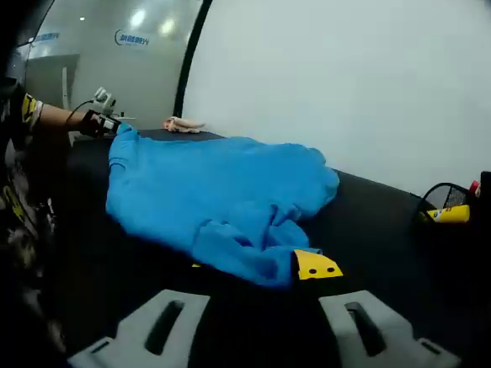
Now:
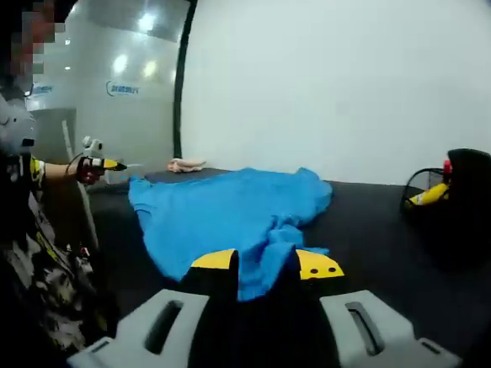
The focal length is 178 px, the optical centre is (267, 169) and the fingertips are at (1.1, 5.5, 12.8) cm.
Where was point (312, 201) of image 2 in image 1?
[317, 190]
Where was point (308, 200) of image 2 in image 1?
[313, 188]
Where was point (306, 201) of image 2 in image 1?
[310, 189]
